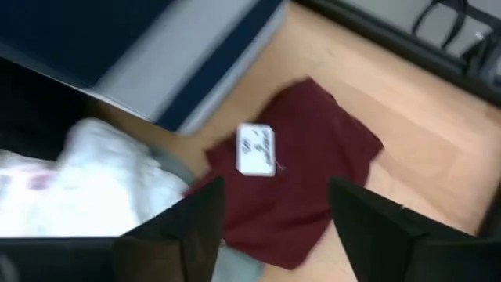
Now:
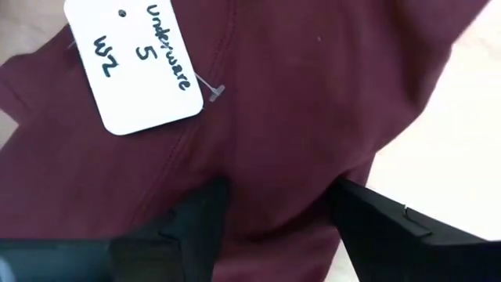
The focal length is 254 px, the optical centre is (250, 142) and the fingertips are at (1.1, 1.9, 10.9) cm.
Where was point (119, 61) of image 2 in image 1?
[251, 149]
